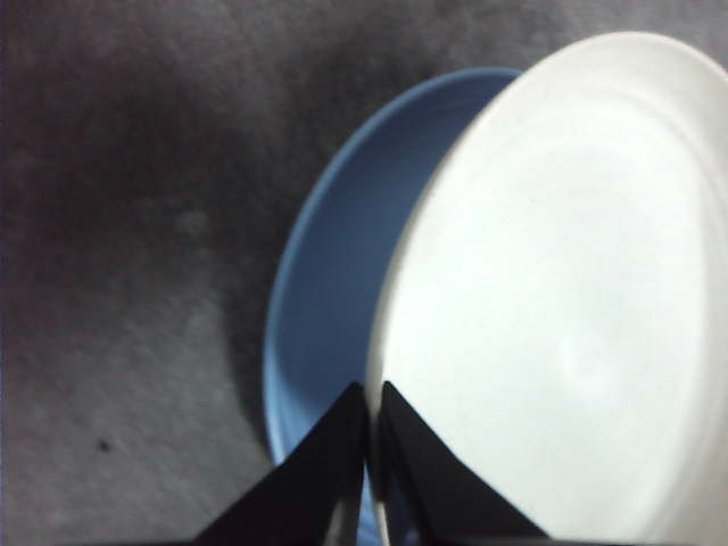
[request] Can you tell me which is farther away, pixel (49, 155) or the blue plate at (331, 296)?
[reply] The blue plate at (331, 296)
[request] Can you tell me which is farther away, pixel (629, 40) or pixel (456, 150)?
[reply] Pixel (629, 40)
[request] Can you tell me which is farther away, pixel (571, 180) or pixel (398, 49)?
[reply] Pixel (398, 49)
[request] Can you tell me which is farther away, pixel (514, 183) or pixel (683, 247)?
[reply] Pixel (683, 247)
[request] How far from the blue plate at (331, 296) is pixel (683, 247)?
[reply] About 14.0 cm
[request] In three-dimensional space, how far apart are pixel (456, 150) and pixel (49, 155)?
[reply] About 10.8 cm
